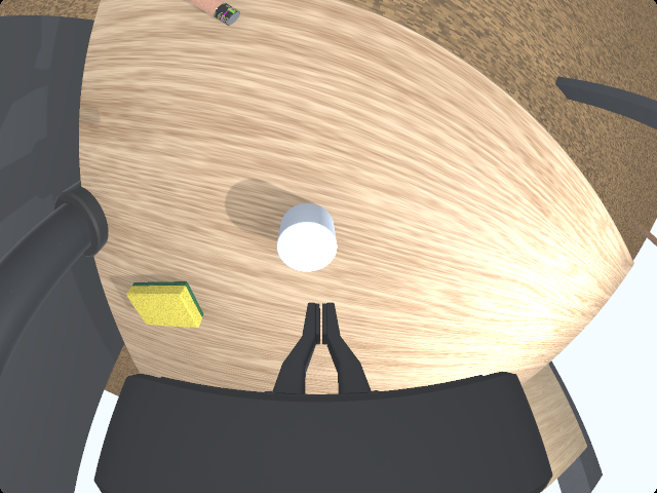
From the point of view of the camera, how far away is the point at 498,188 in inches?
8.81

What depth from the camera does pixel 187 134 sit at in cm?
17.9

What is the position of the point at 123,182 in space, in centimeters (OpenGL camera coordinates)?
(-20.9, 6.5, -19.4)

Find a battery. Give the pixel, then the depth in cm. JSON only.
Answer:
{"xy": [218, 9], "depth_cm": 11.4}

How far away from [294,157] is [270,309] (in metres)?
0.186

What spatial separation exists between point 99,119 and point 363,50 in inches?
9.94

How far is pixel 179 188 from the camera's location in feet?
0.677

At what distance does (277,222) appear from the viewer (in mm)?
234

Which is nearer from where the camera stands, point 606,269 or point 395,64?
point 395,64

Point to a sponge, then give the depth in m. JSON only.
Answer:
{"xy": [166, 303], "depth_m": 0.256}

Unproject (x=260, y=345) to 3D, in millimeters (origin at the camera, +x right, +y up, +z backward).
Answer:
(-100, -145, -345)

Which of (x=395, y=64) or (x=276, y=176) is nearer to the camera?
(x=395, y=64)

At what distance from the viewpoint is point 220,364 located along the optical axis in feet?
1.236

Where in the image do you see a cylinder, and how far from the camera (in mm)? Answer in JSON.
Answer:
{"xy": [307, 237], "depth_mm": 204}

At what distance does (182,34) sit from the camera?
12.9 centimetres

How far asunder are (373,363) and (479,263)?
0.774 feet

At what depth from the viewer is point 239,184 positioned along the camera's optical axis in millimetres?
210

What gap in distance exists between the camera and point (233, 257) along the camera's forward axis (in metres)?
0.254

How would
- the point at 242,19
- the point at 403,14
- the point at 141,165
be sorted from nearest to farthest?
the point at 242,19 < the point at 141,165 < the point at 403,14

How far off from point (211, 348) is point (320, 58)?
401mm
